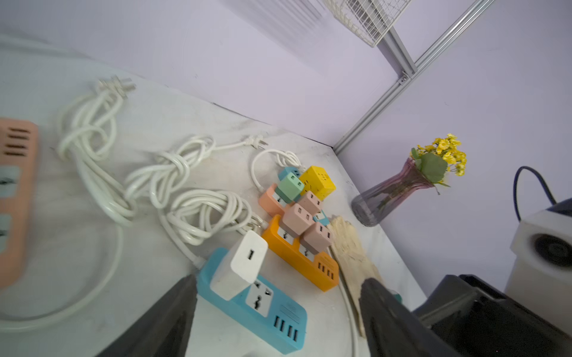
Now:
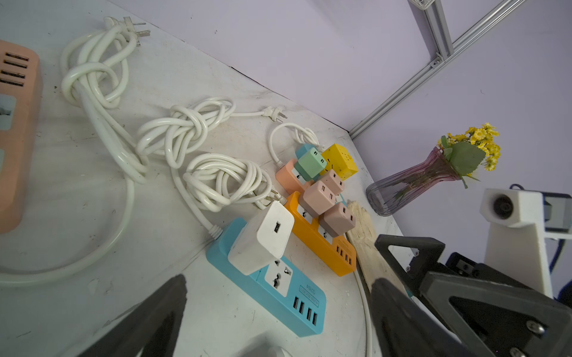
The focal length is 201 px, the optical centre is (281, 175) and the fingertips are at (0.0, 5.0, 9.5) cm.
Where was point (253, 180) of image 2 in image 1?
[234, 209]
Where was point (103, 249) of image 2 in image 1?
[96, 291]
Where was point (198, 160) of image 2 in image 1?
[181, 198]
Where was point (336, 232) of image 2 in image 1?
[316, 250]
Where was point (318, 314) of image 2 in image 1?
[299, 331]
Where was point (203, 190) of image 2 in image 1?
[183, 228]
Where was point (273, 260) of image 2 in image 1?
[251, 284]
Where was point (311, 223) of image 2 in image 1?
[292, 243]
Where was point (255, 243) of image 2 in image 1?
[230, 271]
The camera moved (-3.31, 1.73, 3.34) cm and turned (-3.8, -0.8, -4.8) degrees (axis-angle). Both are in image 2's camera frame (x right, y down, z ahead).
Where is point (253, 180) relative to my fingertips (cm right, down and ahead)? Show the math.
Same point in image 1: (234, 209)
Lens distortion: small
With the camera's turn undone = (234, 209) rotated by (3.8, 0.8, 4.8) degrees = (235, 191)
Parallax in x = 235 - 253 = -18 px
Pixels from centre = 235 - 281 = -46 px
Depth = (focal length * move right - pixels from centre * move ahead) / parallax = (201 * (-3.31) - (-46) * 3.34) / (-18) = (-665.31 - (-153.64)) / (-18) = -511.67 / (-18) = 28.4 cm
Right of the camera = (x - centre x) * depth / focal length = (253 - 281) * 28.4 / 201 = -4.0 cm
Down from the camera = (y - centre y) * depth / focal length = (180 - 175) * 28.4 / 201 = 0.7 cm
Offset = (right, down, depth) - fingertips = (-4.0, 0.7, 28.4) - (0.0, 5.0, 9.5) = (-4.0, -4.3, 18.9) cm
If I closed now, would that point be between the fingertips? no
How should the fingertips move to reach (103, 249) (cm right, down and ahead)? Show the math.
Same point in image 1: (96, 291)
Lens distortion: small
With the camera's turn undone = (96, 291) rotated by (3.8, 0.8, 4.8) degrees = (99, 258)
Parallax in y = 258 - 249 = 9 px, too small to triangulate
Depth by eye: about 16.5 cm
Right of the camera: about -14.7 cm
Down from the camera: about 5.7 cm
Offset = (right, down, depth) - fingertips = (-14.7, 5.7, 16.5) - (0.0, 5.0, 9.5) = (-14.7, 0.7, 7.0) cm
If I closed now, would that point be between the fingertips? no
